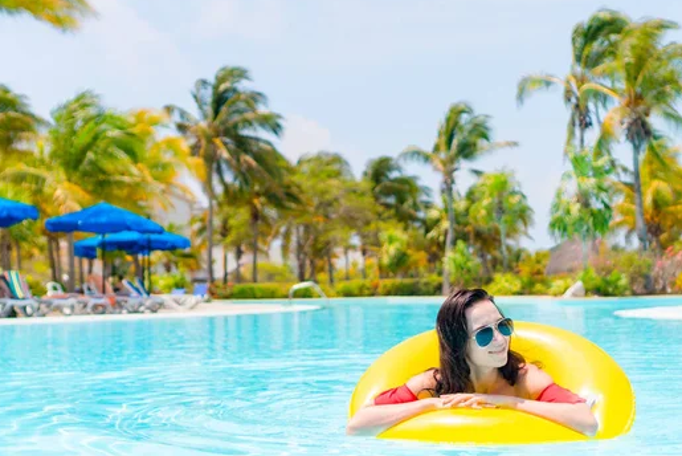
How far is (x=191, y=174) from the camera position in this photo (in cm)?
3160

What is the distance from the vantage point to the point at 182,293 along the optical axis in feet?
82.8

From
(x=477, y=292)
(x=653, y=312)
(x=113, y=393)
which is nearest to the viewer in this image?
(x=477, y=292)

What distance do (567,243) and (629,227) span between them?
239 inches

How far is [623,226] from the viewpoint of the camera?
3743 centimetres

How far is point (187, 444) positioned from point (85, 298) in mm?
14740

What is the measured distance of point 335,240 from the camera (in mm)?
41796

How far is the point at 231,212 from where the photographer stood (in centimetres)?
4379

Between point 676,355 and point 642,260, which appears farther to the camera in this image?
point 642,260

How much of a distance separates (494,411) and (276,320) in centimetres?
1410

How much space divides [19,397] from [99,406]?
87 cm

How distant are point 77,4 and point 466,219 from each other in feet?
80.2

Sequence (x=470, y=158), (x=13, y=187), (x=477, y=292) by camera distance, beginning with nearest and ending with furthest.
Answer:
(x=477, y=292) < (x=13, y=187) < (x=470, y=158)

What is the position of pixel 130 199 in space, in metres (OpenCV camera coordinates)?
(-6.37, -0.86, 28.26)

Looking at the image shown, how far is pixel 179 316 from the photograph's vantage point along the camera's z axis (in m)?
18.4

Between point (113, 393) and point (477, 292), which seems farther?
point (113, 393)

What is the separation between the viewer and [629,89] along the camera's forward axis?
97.2 feet

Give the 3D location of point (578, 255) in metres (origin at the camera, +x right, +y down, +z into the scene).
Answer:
(10.30, 1.18, 40.52)

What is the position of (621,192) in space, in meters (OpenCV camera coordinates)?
(11.03, -1.38, 36.60)

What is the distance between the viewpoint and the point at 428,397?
4.32m

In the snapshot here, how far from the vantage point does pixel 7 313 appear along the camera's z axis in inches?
679

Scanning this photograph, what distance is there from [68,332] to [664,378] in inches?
370

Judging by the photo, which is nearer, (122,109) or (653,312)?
(653,312)
